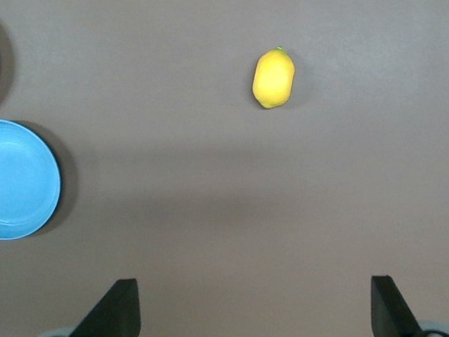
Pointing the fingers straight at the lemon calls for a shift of 6 mm right and 110 mm up.
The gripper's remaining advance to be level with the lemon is 416 mm.
